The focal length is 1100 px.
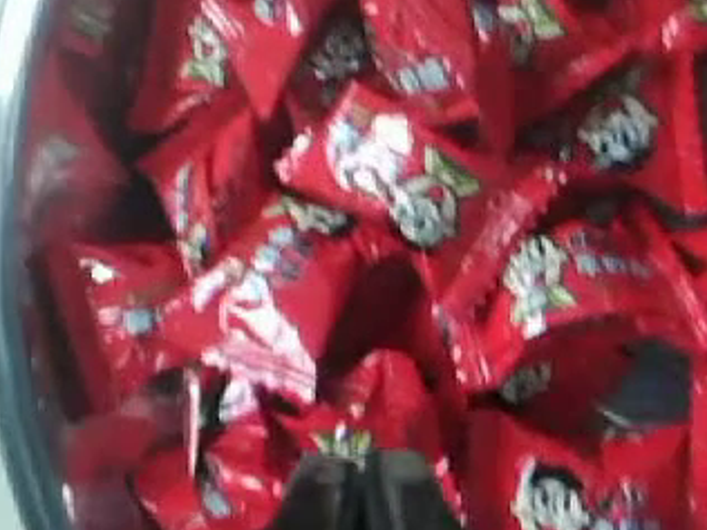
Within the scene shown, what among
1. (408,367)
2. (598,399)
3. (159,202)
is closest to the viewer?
(408,367)

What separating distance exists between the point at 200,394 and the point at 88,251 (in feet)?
0.115

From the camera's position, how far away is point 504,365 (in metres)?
0.176

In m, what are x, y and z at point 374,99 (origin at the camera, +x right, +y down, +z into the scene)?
(0.003, -0.027, 0.180)

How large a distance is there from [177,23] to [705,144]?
0.096m

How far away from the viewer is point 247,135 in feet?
0.638

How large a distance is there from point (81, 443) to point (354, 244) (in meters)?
0.062

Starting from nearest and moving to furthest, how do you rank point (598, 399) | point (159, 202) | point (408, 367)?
1. point (408, 367)
2. point (598, 399)
3. point (159, 202)

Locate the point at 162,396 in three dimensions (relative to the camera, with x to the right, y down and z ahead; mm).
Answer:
(-36, 25, 208)

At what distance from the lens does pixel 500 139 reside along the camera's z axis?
0.537 ft

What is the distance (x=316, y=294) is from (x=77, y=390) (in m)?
0.053

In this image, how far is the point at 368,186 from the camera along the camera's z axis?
180 millimetres

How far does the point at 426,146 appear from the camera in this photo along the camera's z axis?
0.176 m

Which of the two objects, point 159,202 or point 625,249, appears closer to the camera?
point 625,249

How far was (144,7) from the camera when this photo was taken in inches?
8.07

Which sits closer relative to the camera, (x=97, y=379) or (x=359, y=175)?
(x=359, y=175)

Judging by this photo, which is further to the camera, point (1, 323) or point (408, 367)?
point (1, 323)

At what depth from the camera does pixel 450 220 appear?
0.580 ft

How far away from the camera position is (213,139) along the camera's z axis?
198 millimetres

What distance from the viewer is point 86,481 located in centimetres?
19.8

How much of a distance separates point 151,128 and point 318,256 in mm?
48

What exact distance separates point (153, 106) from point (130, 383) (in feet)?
0.168

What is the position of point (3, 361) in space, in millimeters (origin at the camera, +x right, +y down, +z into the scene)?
(-61, 17, 195)
